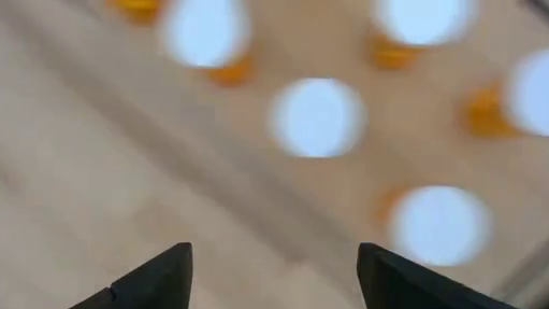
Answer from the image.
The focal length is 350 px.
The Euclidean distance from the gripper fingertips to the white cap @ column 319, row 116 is 11 centimeters.
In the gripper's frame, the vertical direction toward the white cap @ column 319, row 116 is up.
